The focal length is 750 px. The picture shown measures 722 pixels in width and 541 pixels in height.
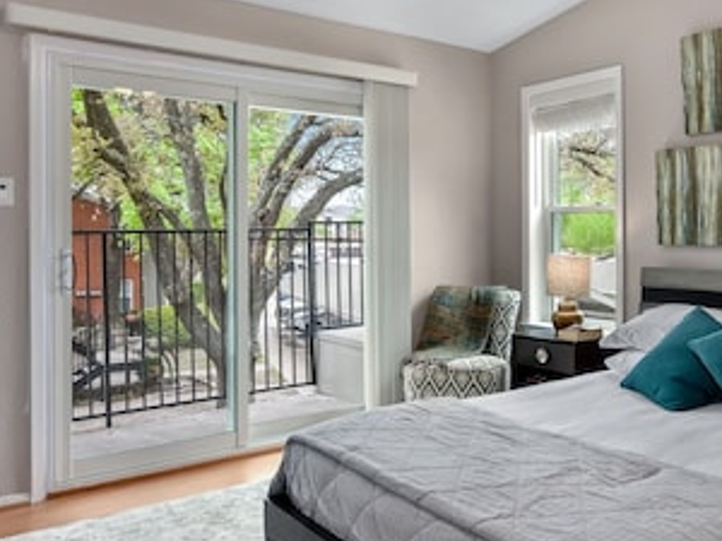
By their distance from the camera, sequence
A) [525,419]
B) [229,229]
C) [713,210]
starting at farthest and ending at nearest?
[229,229]
[713,210]
[525,419]

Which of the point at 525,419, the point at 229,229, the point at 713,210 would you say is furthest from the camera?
the point at 229,229

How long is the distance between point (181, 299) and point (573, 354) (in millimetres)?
2099

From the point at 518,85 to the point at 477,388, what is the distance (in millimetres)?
2028

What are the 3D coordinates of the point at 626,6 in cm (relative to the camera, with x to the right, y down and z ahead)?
(150, -150, 399)

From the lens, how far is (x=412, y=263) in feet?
15.5

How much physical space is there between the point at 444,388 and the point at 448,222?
1.21 meters

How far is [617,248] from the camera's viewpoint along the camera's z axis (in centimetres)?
413

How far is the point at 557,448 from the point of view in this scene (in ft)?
7.37

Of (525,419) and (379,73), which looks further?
(379,73)

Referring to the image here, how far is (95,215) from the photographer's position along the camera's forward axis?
13.0 ft

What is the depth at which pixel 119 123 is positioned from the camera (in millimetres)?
3955

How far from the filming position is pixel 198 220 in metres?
4.20

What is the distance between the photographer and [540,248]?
4.74 m

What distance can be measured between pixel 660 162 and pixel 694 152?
0.22 metres

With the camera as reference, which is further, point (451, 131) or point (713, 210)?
point (451, 131)

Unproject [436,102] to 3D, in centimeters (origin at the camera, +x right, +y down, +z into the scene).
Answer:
(51, -109, 481)

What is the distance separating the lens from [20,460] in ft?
12.3

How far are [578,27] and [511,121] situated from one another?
79cm

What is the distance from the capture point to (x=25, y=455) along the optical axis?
12.4 ft

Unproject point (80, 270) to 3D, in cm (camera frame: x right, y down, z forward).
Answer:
(-132, -1, 393)

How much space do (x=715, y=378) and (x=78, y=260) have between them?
9.77 feet

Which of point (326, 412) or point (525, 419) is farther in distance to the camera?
point (326, 412)
